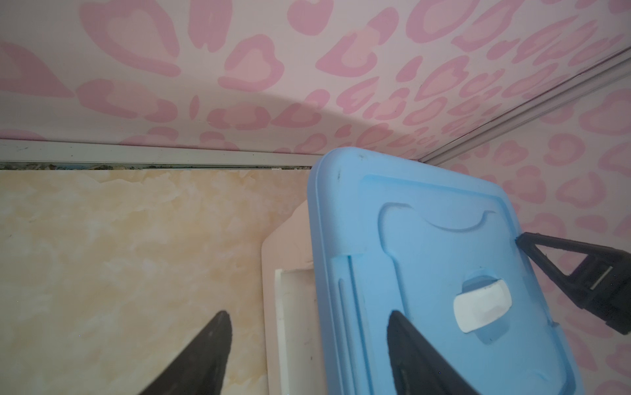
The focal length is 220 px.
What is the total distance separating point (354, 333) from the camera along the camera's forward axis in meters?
0.115

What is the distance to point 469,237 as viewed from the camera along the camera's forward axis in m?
0.216

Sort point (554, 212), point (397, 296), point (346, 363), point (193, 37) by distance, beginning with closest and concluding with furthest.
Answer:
point (346, 363) < point (397, 296) < point (193, 37) < point (554, 212)

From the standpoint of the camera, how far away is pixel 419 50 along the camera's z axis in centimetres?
24.7

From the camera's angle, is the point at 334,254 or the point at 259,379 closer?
the point at 334,254

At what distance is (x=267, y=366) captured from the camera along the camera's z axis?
0.243 m

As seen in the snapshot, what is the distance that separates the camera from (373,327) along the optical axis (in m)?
0.123

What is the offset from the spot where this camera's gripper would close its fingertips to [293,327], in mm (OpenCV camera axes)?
(-8, 26, 45)

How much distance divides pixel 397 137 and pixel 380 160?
1.047ft

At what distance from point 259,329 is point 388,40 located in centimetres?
32.5

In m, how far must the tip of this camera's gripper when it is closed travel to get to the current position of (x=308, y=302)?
0.051

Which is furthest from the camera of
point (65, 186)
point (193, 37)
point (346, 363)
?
point (65, 186)

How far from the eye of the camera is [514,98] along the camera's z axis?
1.379 feet

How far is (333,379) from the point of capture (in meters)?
0.109

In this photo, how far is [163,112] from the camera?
0.231 meters

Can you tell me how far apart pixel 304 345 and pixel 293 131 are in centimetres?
26.2

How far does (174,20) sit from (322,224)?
0.567ft

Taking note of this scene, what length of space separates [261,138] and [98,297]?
0.780 ft

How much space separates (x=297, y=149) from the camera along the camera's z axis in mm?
383

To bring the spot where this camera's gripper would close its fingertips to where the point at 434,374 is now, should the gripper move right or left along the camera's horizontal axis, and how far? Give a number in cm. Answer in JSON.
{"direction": "right", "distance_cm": 3.6}

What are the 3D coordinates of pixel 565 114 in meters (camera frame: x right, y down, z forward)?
(0.504, -0.150, 0.428)

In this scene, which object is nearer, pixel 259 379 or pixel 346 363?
pixel 346 363

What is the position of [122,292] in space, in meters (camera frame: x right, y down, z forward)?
(-0.170, 0.082, 0.202)

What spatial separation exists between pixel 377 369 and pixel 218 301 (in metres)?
0.185

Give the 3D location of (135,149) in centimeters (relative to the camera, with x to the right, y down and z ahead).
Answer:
(-19.9, -5.2, 25.6)

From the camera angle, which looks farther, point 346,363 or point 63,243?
point 63,243

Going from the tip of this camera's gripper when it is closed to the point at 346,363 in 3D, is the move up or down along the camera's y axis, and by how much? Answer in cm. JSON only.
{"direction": "down", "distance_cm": 2.6}
